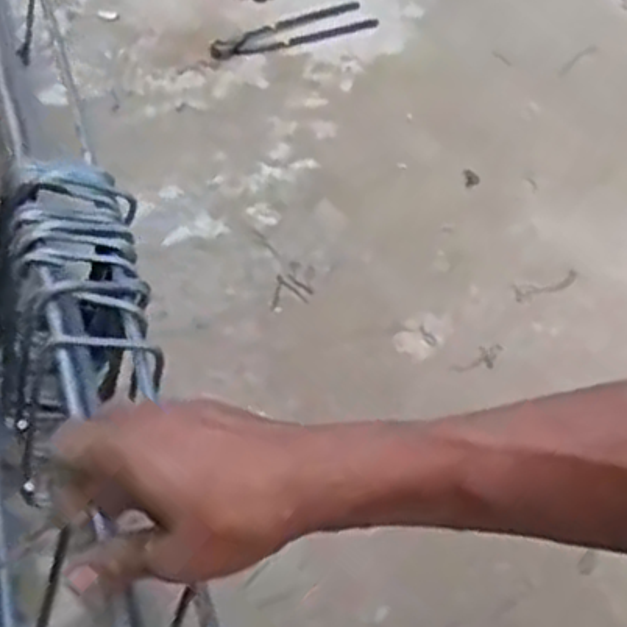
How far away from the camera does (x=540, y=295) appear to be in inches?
35.83

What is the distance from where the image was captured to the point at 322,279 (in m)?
0.956

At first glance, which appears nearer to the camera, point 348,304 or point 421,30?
point 348,304

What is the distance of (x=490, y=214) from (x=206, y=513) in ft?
2.102

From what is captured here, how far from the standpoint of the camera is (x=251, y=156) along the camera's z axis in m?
1.123

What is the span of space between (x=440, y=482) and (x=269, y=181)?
719 mm

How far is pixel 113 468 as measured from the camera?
1.450ft

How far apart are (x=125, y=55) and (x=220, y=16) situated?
141 millimetres

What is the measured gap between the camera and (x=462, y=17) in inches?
51.47

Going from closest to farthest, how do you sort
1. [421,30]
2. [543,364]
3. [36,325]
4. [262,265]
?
[36,325] → [543,364] → [262,265] → [421,30]

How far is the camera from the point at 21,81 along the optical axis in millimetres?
1116

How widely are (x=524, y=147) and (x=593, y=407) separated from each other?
0.722 m

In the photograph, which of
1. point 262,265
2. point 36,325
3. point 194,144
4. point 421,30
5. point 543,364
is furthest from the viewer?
point 421,30

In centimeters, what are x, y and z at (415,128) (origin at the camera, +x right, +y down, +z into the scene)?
(11.0, -19.9, 112.4)

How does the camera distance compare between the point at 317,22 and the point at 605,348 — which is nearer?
the point at 605,348

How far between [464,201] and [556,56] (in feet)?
0.982

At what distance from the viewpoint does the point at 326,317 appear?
0.913 m

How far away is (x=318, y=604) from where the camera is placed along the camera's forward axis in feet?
2.321

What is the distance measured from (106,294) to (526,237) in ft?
1.490

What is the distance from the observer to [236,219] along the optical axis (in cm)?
103.9

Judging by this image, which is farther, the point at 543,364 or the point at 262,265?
the point at 262,265

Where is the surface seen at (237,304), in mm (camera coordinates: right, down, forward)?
(-68, -8, 948)

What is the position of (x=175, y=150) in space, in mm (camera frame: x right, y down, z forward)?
(-148, -176, 1143)
